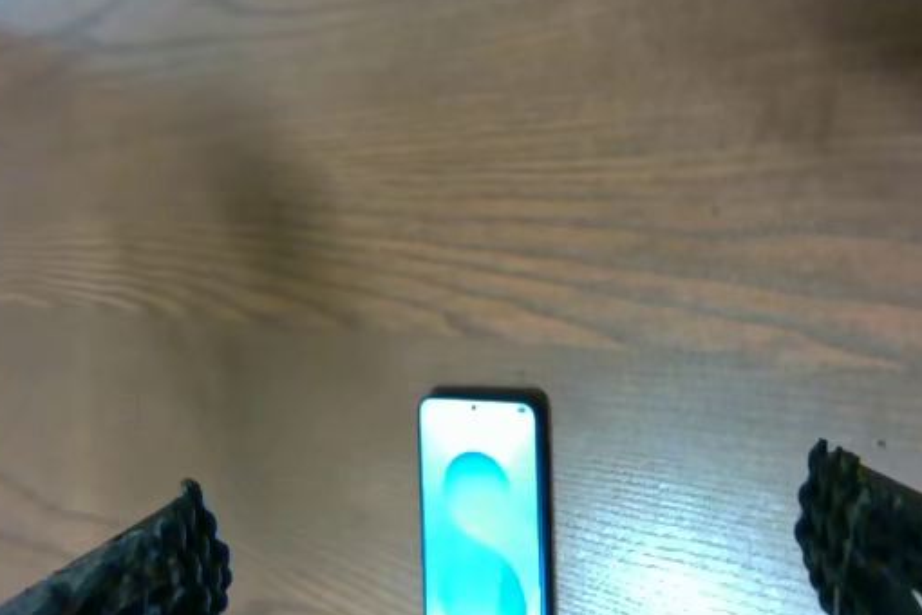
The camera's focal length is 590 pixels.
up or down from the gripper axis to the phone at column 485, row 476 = down
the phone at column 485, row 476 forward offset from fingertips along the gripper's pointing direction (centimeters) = 16.8
